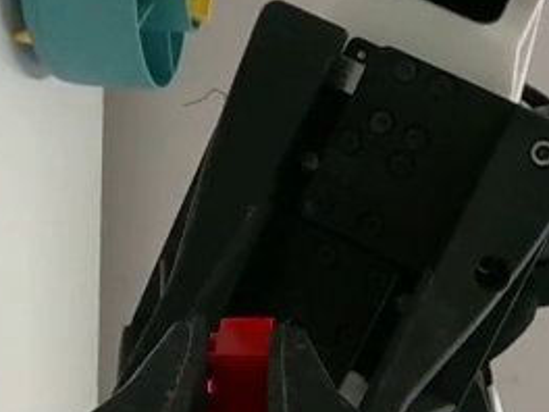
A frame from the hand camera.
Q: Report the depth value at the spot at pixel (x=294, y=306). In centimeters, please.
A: About 22.0 centimeters.
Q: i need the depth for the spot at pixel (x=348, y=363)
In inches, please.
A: 8.6 inches or so.
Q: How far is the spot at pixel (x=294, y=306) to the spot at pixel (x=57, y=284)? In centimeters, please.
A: The distance is about 49.7 centimeters.
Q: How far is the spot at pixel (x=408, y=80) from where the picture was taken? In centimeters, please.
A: The spot at pixel (x=408, y=80) sits about 21.2 centimeters away.
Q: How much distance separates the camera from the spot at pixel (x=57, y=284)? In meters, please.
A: That's 0.679 meters.
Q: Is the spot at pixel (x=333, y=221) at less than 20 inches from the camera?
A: yes
